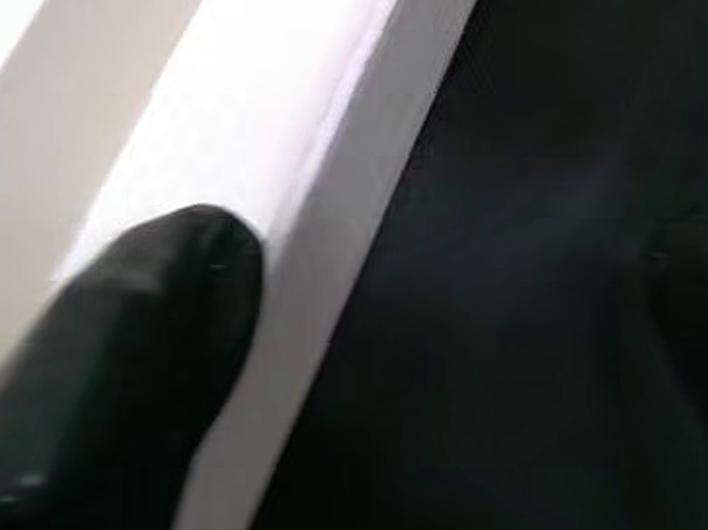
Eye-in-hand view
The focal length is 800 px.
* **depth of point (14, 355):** 2.7 inches
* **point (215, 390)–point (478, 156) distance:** 2.5 inches
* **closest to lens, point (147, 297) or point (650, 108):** point (147, 297)
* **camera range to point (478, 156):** 4.9 inches
